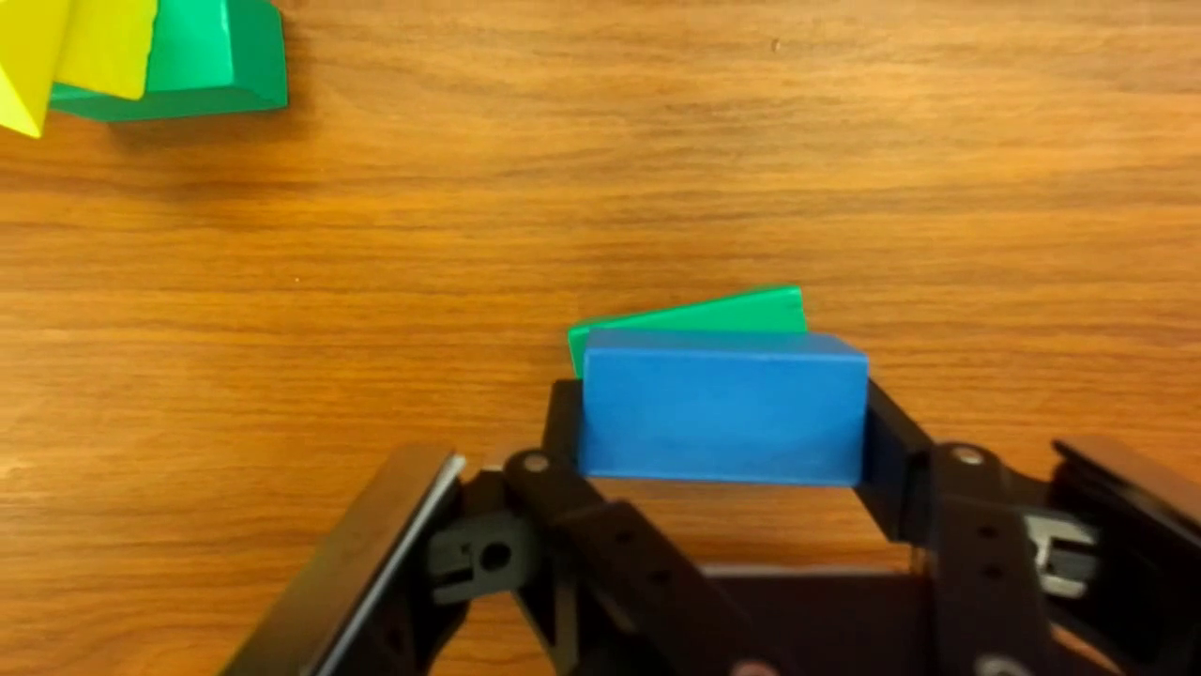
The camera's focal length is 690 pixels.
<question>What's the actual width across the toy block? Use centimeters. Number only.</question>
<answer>3.5</answer>
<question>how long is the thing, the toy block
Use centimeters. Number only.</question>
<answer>6.1</answer>
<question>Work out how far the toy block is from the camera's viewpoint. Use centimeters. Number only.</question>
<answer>15.1</answer>
